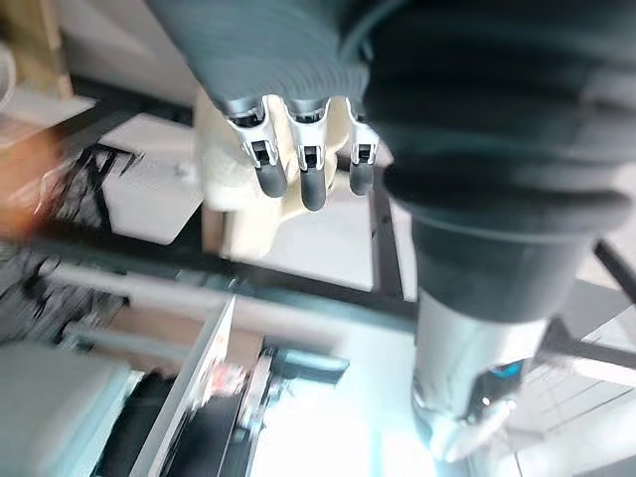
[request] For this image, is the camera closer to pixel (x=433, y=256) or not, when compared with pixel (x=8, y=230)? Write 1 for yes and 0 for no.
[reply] 1
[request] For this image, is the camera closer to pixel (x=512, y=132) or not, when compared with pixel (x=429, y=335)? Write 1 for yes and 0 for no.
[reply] 1
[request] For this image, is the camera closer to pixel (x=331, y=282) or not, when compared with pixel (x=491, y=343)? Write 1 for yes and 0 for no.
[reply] 0
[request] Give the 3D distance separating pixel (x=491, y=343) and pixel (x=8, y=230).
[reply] About 284mm
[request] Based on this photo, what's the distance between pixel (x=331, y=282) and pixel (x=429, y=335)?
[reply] About 173mm
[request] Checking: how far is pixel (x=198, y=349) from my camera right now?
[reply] About 828mm
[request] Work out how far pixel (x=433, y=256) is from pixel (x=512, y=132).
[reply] About 25mm
